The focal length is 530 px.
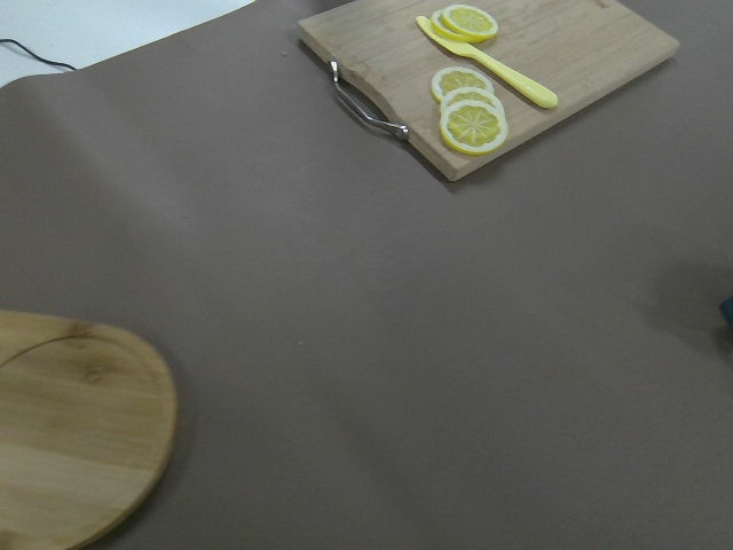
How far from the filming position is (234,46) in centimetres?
52.3

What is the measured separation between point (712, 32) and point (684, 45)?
5.3 centimetres

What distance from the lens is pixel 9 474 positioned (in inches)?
11.71

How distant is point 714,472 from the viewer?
337 millimetres

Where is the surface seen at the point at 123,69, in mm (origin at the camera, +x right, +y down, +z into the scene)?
(-227, -194, 494)

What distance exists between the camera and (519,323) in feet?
1.260

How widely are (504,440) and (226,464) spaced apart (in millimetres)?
173

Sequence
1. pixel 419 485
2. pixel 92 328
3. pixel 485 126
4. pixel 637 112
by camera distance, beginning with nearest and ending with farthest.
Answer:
pixel 419 485
pixel 92 328
pixel 485 126
pixel 637 112

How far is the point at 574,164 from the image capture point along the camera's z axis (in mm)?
473

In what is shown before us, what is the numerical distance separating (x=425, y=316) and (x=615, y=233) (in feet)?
0.598

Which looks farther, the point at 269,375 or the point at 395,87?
the point at 395,87

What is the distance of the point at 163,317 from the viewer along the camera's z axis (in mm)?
365

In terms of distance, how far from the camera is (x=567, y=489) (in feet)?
1.066

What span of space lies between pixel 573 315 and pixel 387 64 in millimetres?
285

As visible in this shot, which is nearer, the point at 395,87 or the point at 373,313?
the point at 373,313

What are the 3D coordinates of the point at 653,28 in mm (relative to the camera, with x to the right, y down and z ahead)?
(308, -269, 570)

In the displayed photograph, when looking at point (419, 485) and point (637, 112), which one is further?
point (637, 112)

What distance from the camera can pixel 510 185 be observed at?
45.4 cm

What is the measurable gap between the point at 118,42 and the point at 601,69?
56.9cm

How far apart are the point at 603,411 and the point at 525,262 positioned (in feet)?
0.399

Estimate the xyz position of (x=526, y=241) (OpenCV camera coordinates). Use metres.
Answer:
(0.127, -0.029, 0.424)

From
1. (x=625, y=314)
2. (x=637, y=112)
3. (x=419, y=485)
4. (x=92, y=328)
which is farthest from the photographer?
(x=637, y=112)

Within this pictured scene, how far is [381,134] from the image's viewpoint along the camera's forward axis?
1.558 feet
